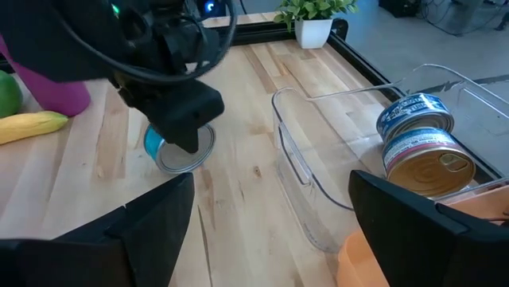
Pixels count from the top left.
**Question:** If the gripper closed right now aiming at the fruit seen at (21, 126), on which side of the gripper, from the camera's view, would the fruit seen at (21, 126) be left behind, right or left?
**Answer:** left

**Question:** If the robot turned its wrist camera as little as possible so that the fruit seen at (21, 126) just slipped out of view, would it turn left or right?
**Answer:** right

